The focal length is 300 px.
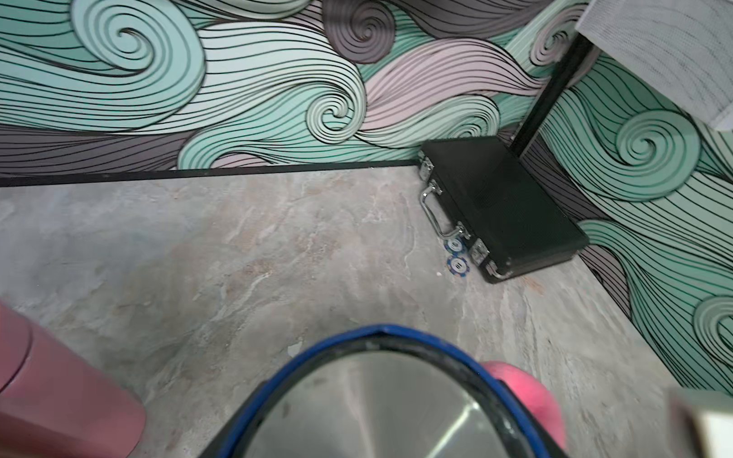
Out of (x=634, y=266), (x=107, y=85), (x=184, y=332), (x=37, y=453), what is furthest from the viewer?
(x=634, y=266)

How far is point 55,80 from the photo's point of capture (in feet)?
1.391

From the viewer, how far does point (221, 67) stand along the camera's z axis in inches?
18.46

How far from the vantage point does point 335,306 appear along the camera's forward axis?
439 mm

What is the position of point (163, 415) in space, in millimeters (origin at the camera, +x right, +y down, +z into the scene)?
(-212, 182, 336)

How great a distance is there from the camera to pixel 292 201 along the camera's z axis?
1.781 ft

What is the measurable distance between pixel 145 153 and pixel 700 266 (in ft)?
3.073

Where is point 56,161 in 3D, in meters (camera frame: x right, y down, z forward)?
(-0.482, -0.099, 0.496)

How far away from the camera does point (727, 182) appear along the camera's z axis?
43.0 centimetres

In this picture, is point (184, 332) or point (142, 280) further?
point (142, 280)

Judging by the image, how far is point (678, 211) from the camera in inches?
19.21

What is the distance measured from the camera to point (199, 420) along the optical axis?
337mm

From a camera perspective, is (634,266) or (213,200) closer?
(213,200)

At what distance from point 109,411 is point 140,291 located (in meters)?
0.175

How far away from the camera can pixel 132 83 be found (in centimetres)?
45.1

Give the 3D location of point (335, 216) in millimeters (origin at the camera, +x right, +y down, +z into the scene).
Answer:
(-53, -20, 540)

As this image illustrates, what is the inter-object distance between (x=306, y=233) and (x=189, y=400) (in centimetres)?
24.9

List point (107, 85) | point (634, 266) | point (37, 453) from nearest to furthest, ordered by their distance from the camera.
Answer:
point (37, 453)
point (107, 85)
point (634, 266)

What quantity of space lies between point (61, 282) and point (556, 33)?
0.882 m

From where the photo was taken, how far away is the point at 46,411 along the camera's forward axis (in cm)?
20.3

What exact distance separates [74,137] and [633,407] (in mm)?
907

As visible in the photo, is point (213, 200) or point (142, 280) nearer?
point (142, 280)

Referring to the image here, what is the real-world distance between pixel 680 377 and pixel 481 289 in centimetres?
39.2
